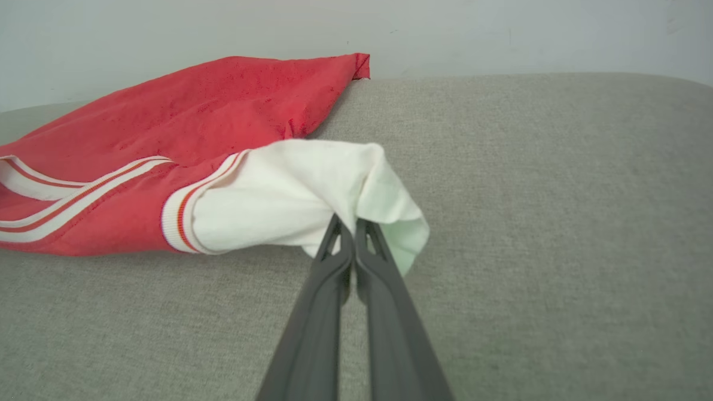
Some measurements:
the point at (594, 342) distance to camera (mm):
142
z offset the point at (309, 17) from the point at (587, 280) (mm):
267
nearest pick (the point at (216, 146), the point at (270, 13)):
point at (216, 146)
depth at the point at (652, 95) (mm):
260
